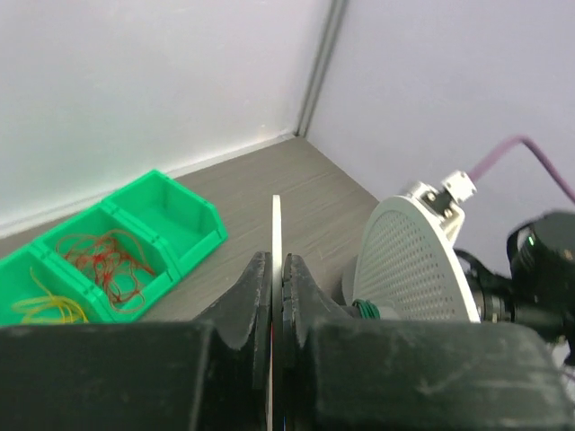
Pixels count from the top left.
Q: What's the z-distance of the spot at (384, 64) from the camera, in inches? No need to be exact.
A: 32
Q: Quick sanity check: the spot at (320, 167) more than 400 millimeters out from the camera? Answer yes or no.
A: yes
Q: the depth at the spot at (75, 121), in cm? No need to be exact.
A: 63
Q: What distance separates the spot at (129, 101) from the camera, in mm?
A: 674
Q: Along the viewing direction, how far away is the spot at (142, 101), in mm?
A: 694
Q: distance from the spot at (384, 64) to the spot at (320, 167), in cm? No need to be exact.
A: 27
